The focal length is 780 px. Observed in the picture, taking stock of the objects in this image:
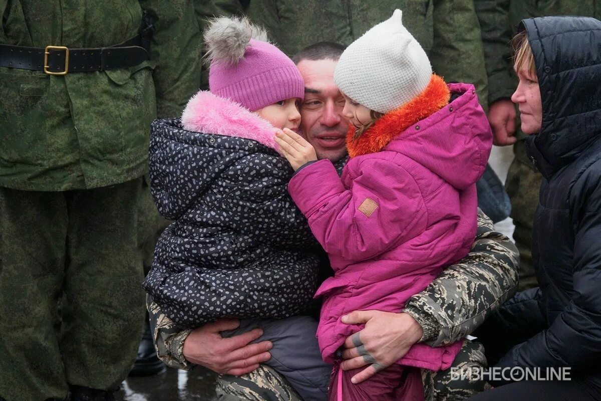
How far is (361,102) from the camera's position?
2.32 m

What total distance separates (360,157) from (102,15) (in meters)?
1.50

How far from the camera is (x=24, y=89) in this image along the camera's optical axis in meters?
3.11

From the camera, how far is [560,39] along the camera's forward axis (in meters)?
2.21

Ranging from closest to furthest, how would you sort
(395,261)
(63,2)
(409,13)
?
(395,261)
(63,2)
(409,13)

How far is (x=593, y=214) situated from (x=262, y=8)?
2.26 m

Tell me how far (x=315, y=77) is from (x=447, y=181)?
744 millimetres

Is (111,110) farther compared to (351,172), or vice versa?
(111,110)

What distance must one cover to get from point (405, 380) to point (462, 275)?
0.36 meters

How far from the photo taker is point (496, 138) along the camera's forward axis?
13.5ft

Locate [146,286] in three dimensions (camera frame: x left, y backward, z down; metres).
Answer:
(0.49, -2.48, 0.27)

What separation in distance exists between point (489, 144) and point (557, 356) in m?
0.65

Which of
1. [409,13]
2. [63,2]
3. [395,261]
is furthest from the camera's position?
[409,13]

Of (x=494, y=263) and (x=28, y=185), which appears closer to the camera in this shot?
(x=494, y=263)

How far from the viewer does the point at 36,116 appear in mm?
3158

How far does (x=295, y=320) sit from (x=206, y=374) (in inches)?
63.7

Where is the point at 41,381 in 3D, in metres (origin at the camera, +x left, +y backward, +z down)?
(1.13, -3.41, 0.79)

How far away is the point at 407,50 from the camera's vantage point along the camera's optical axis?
2.27m

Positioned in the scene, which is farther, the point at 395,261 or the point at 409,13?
the point at 409,13

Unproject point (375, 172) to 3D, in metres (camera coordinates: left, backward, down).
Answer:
(-0.21, -2.20, -0.08)

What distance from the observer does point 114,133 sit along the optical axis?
329 cm

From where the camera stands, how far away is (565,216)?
2.21m

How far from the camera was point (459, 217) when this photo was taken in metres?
2.30
